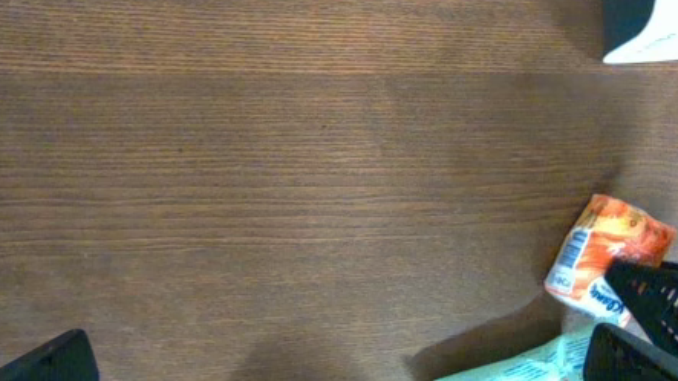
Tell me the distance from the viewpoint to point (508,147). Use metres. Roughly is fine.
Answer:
0.33 m
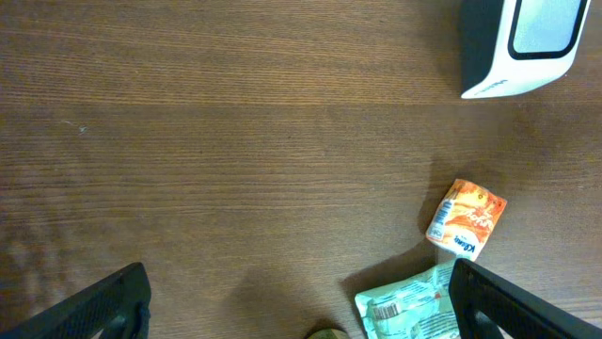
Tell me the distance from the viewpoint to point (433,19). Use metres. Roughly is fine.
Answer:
0.34 m
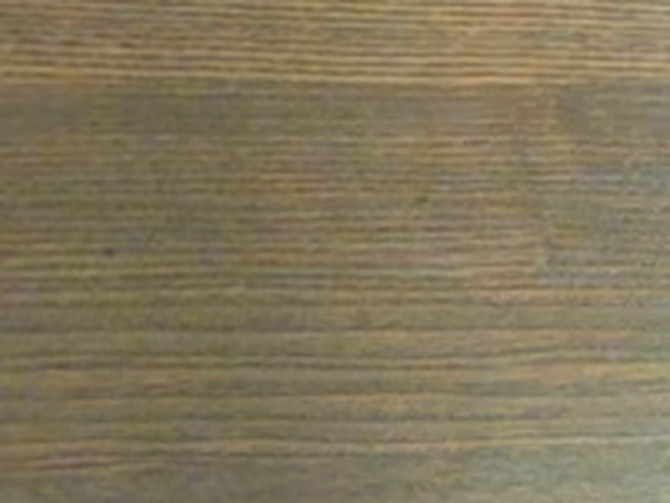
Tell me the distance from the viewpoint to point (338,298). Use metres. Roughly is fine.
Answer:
0.31 m
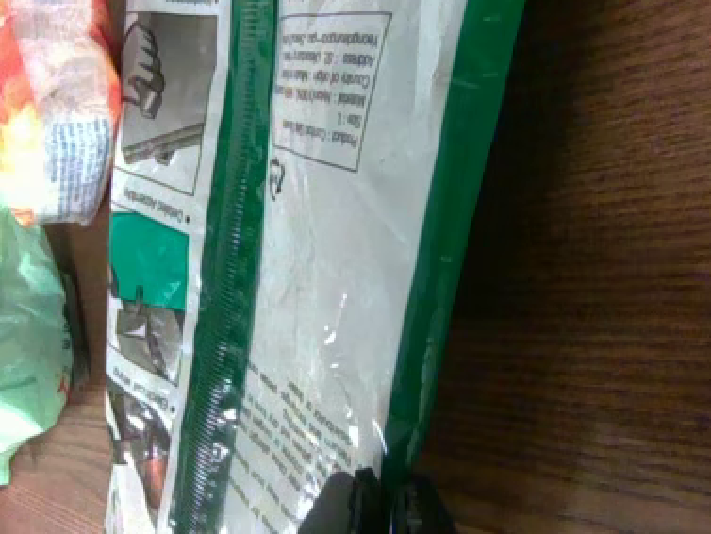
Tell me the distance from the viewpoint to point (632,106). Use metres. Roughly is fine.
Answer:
0.09 m
